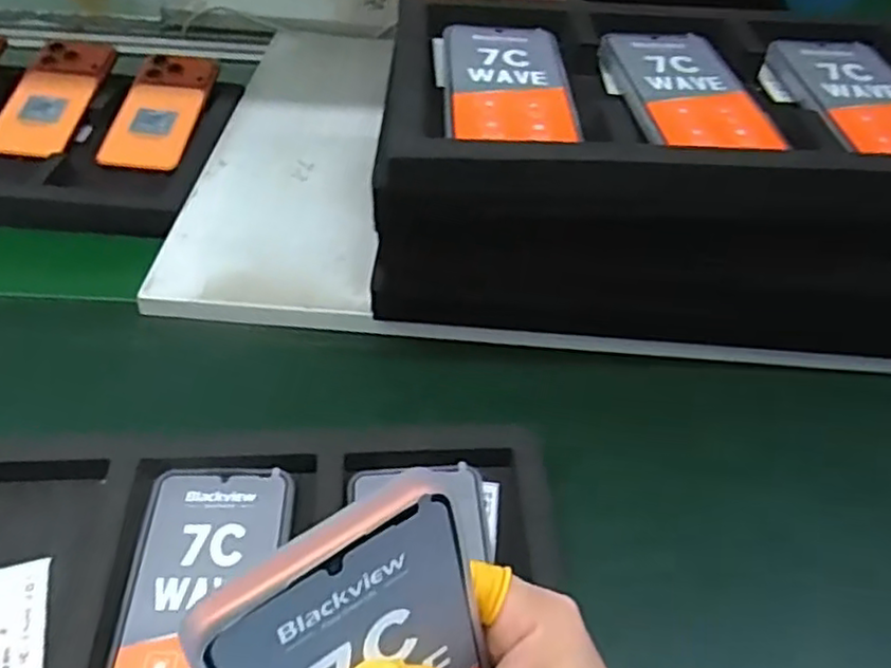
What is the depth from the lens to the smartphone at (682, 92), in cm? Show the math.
Edges: (601, 37), (787, 149)
Actual size across the line of sight ≈ 13.9 cm
Size in the image = √((787 - 601)² + (149 - 37)²) = 217 px
Focal length ≈ 710 px
Depth = focal length · actual size / size in the image = 710 · 13.9 / 217 = 45.5 cm
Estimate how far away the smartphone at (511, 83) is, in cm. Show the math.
Edges: (444, 87), (570, 87)
Actual size across the line of sight ≈ 8.0 cm
Size in the image = 570 - 444 = 126 px
Depth = focal length · actual size / size in the image = 710 · 8.0 / 126 = 45.1 cm
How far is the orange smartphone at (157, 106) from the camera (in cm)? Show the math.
Edges: (186, 56), (132, 169)
Actual size across the line of sight ≈ 12.0 cm
Size in the image = √((186 - 132)² + (169 - 56)²) = 125 px
Depth = focal length · actual size / size in the image = 710 · 12.0 / 125 = 68.2 cm
